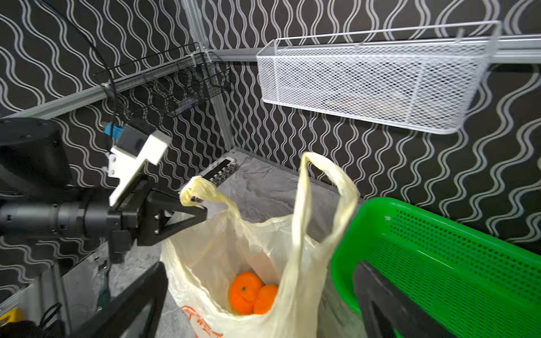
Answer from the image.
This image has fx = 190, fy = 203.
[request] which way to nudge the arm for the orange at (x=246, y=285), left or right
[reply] left
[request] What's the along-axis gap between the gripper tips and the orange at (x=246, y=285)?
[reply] Still 0.193 m.
